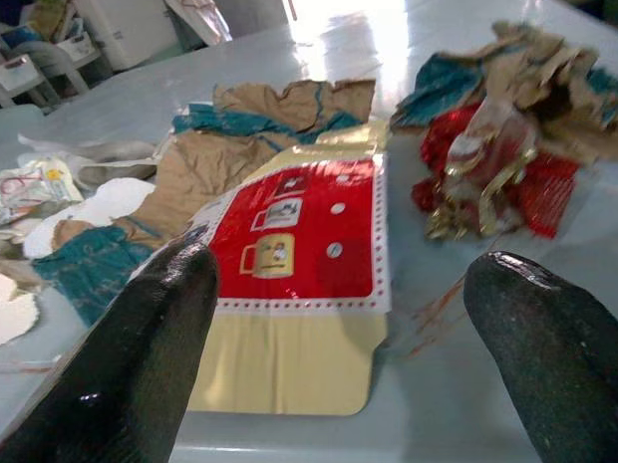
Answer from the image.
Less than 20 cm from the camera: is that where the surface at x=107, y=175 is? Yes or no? No
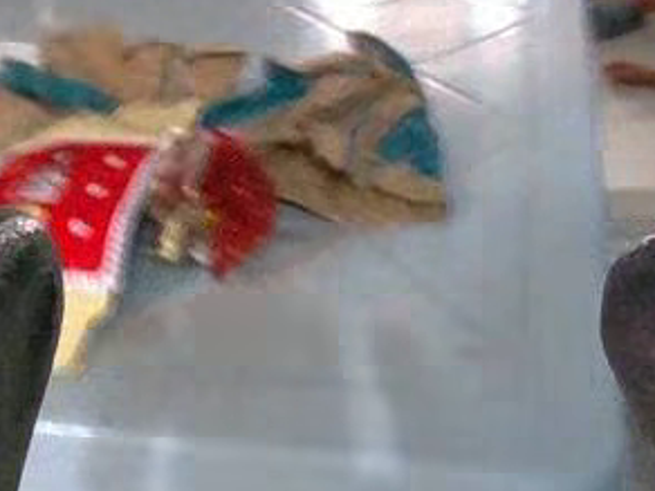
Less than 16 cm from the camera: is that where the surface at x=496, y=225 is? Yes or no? No
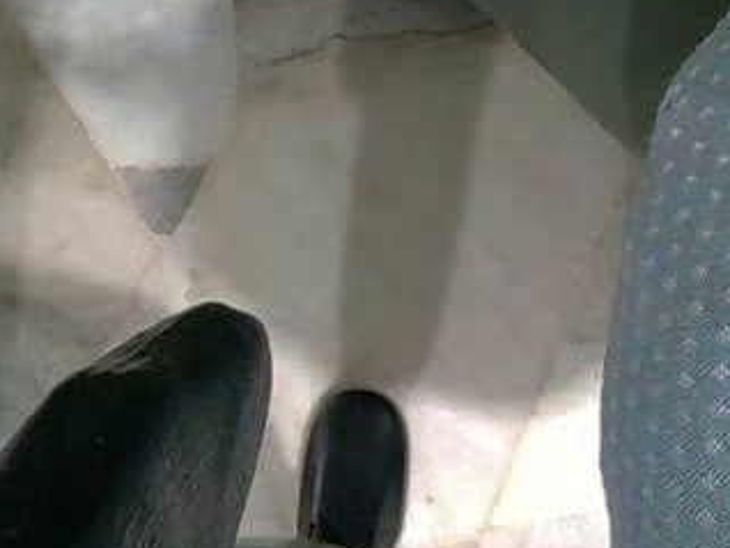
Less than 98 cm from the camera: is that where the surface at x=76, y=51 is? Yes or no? Yes
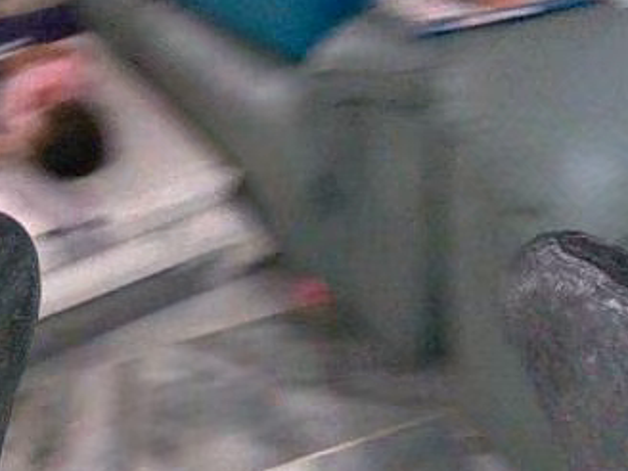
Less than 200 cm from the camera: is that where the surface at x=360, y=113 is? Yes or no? Yes
